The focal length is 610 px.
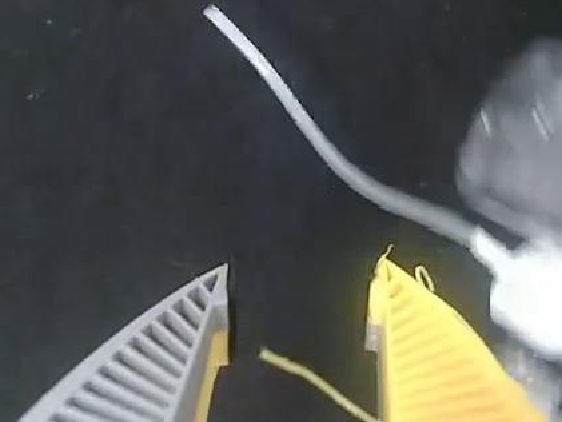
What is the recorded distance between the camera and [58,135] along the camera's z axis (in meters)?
0.158

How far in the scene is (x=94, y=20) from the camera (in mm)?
154

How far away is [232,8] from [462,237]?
3.35 inches

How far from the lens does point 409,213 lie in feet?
0.530

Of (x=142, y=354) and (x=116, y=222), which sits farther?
(x=116, y=222)

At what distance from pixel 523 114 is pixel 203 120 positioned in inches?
3.16

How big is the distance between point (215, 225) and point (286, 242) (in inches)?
0.76

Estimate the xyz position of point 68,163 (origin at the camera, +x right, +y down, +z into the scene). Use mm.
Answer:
(-55, -12, 159)

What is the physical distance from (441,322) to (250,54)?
0.084m

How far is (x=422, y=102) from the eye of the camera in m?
0.158

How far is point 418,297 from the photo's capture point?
0.118 meters

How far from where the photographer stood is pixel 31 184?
16.0 centimetres

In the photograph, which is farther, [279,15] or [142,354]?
[279,15]

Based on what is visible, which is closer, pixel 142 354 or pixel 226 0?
pixel 142 354

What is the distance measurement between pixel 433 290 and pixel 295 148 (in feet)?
0.177

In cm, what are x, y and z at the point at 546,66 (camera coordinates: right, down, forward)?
(6.9, -3.8, 15.6)

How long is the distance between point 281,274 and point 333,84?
52mm

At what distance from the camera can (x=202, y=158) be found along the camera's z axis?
15.9cm

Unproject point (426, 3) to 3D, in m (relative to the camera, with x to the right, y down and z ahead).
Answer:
(0.037, -0.053, 0.155)

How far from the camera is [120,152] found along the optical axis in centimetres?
15.9

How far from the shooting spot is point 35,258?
16.2 cm
